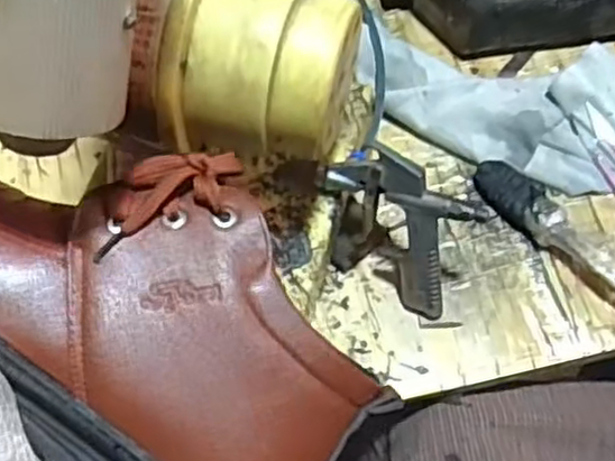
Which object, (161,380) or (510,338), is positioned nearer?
(161,380)

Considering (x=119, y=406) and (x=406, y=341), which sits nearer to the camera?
(x=119, y=406)

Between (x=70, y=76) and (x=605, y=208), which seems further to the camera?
(x=605, y=208)

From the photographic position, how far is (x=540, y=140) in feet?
1.919

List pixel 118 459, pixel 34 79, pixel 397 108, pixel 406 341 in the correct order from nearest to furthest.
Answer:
pixel 34 79 → pixel 118 459 → pixel 406 341 → pixel 397 108

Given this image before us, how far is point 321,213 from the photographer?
503 mm

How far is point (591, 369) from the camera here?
781mm

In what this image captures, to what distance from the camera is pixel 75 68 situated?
26.3 centimetres

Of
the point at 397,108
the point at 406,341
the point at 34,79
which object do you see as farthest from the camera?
the point at 397,108

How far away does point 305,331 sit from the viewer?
1.119 feet

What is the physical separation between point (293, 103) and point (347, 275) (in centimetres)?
18.2

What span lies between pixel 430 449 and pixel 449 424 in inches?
0.88

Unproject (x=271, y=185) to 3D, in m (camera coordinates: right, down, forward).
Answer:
(-0.024, -0.030, 0.516)

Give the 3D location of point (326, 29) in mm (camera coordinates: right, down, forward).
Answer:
(9, -99, 380)

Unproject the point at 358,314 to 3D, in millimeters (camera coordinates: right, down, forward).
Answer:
(35, 58, 532)

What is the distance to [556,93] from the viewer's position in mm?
606

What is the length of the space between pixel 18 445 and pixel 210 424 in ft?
0.249

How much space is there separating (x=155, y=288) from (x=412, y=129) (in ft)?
1.058

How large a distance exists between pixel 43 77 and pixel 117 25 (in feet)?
0.103

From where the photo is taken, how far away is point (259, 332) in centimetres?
33.3

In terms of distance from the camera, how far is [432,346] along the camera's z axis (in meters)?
0.522

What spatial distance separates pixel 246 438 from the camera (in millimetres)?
331

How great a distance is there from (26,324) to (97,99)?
10.6 centimetres
